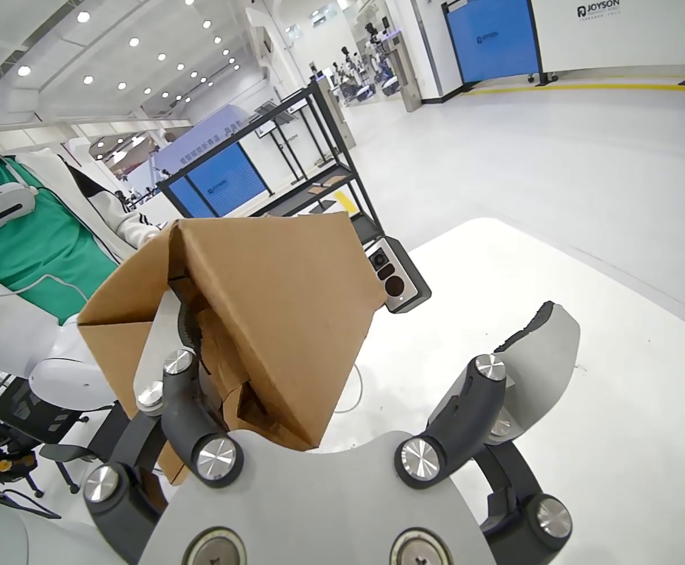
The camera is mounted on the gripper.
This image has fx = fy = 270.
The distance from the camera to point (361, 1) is 394.8 cm.
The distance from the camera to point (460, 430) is 6.3 cm.
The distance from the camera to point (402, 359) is 45.0 cm.
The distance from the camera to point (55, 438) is 94.5 cm.
